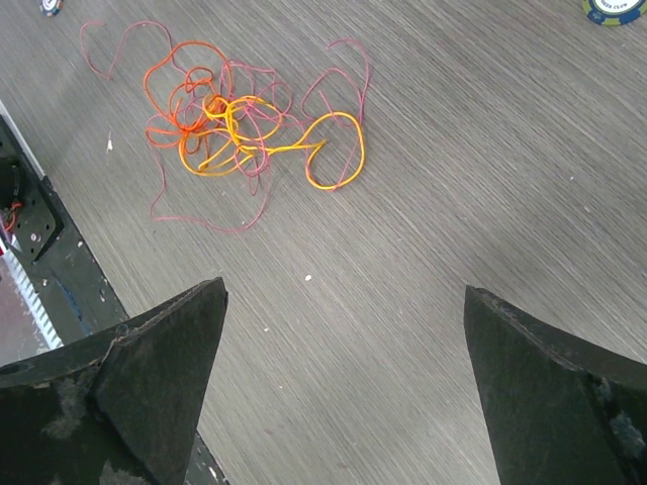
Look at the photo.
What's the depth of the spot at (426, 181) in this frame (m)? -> Approximately 0.311 m
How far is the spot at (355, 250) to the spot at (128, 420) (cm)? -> Approximately 25.9 cm
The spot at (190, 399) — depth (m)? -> Approximately 0.122 m
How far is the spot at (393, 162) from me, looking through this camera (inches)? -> Approximately 12.7 in
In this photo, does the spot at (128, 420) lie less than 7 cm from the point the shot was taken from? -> No
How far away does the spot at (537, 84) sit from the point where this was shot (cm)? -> Approximately 27.5 cm
